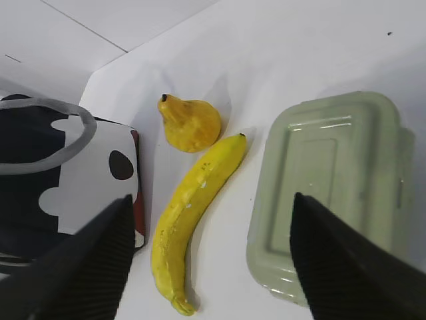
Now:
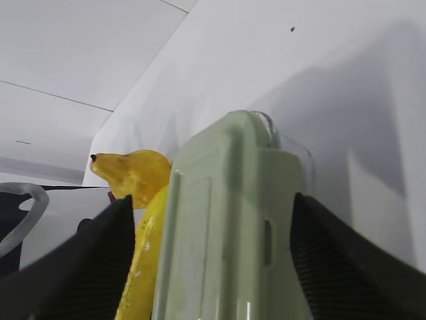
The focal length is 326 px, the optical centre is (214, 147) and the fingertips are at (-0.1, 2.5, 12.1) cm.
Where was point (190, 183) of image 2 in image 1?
[304, 139]
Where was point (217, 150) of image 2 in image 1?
[349, 119]
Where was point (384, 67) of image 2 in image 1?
out of view
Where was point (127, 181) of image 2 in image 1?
[187, 125]
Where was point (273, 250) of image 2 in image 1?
[402, 199]
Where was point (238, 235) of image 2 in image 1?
[374, 185]
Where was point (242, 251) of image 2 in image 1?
[379, 196]
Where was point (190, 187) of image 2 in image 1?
[305, 143]
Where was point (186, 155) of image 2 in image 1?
[301, 116]
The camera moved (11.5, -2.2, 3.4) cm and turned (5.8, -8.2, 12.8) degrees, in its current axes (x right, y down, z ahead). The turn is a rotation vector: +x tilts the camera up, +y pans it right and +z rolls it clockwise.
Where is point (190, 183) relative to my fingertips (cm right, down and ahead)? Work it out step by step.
In image 1: (304, 139)
Lens distortion: small
With the camera's turn undone = (304, 139) rotated by (-5.8, 8.2, -12.8) degrees = (356, 146)
Shift in x = 356 - 190 = 166 px
Pixels from centre = 356 - 214 = 142 px
Depth = (focal length · move right - pixels from centre · move ahead) / shift = (326 · 11.5 - 142 · 3.4) / 166 = (3749 - 482.8) / 166 = 3266.2 / 166 = 19.7 cm
Right of the camera = (x - centre x) · depth / focal length = (190 - 214) · 19.7 / 326 = -1.5 cm
Down from the camera = (y - centre y) · depth / focal length = (183 - 147) · 19.7 / 326 = 2.2 cm
Offset = (right, down, depth) - fingertips = (-1.5, 2.2, 19.7) - (-0.1, 2.5, 12.1) = (-1.4, -0.3, 7.6) cm
If I closed now, would that point be between the fingertips? no
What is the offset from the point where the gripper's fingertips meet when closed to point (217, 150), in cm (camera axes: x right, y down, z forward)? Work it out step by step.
In image 1: (349, 119)
Lens distortion: small
With the camera's turn undone = (349, 119) rotated by (-5.8, 8.2, -12.8) degrees = (399, 115)
Shift in x = 399 - 217 = 182 px
Pixels from centre = 399 - 214 = 185 px
Depth = (focal length · move right - pixels from centre · move ahead) / shift = (326 · 11.5 - 185 · 3.4) / 182 = (3749 - 629) / 182 = 3120 / 182 = 17.1 cm
Right of the camera = (x - centre x) · depth / focal length = (217 - 214) · 17.1 / 326 = 0.2 cm
Down from the camera = (y - centre y) · depth / focal length = (150 - 147) · 17.1 / 326 = 0.2 cm
Offset = (right, down, depth) - fingertips = (0.2, 0.2, 17.1) - (-0.1, 2.5, 12.1) = (0.3, -2.3, 5.0) cm
If I closed now, would that point be between the fingertips? no
